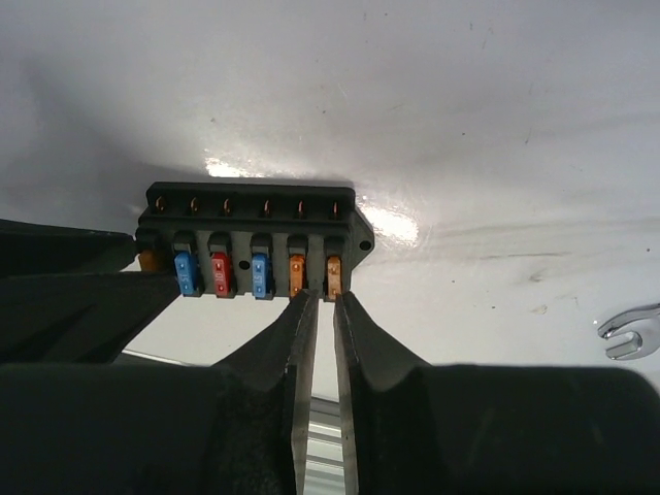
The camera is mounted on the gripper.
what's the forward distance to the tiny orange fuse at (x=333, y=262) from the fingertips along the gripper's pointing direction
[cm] The axial distance from the jaws to the tiny orange fuse at (x=333, y=262) is 2.4 cm.
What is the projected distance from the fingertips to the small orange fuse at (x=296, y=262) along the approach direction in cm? The remaining forward travel before the fingers are even with the small orange fuse at (x=296, y=262) is 2.4 cm.
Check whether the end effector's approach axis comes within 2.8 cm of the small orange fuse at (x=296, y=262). Yes
